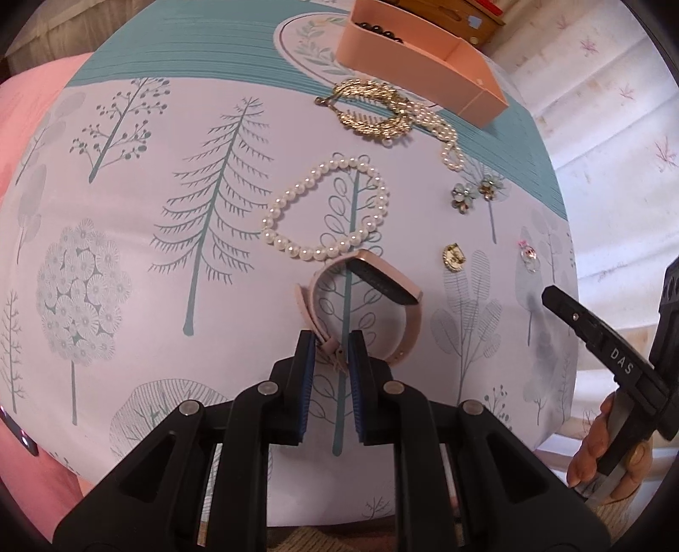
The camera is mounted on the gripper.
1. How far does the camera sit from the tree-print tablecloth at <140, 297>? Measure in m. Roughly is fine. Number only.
0.12
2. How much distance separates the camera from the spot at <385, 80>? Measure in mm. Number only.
204
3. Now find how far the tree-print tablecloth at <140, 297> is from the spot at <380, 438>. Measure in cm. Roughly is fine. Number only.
13
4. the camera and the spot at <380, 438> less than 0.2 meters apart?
Yes.
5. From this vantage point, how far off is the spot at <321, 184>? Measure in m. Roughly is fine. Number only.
0.16
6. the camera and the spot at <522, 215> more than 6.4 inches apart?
Yes.
